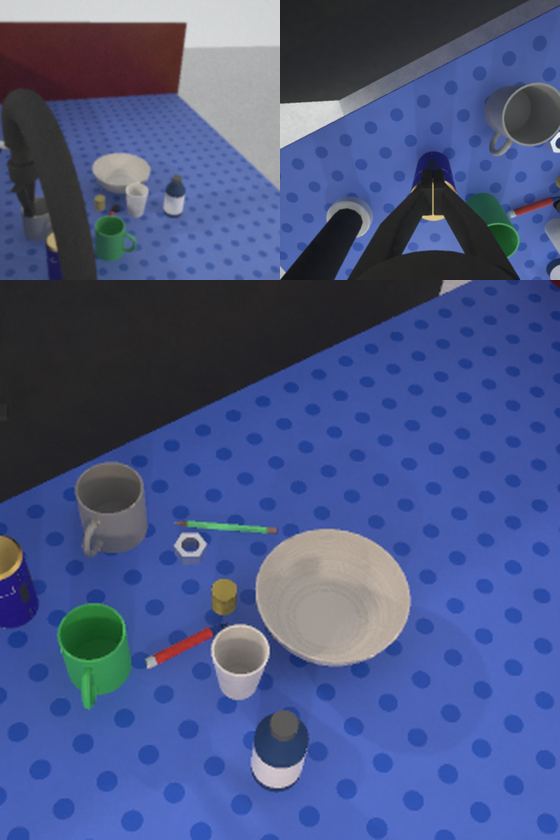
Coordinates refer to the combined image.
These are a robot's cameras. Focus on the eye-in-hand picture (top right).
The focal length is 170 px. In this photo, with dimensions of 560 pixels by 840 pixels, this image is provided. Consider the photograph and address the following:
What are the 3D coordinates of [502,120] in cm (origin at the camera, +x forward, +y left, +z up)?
(23.4, -11.7, 2.7)

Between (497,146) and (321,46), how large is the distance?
0.45 metres

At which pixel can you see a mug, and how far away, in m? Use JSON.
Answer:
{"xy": [496, 216], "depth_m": 0.287}

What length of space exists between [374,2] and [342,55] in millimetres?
212

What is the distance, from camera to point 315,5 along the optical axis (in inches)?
11.79

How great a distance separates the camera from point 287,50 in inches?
15.23

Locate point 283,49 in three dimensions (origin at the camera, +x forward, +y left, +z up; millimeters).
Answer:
(377, 270, 182)

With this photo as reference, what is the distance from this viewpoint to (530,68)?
0.29 meters

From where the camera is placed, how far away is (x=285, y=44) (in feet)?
1.19

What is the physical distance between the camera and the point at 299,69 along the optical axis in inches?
19.22

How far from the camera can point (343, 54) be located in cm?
51.8

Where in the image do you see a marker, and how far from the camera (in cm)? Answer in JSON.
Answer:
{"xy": [533, 206], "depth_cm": 34.5}

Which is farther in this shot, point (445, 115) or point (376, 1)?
point (376, 1)

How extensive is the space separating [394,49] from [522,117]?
20.99 inches

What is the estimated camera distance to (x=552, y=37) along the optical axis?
0.906ft

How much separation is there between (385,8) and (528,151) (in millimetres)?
431

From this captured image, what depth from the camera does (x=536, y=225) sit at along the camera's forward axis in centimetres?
36.9

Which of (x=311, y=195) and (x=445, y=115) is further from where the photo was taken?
(x=311, y=195)
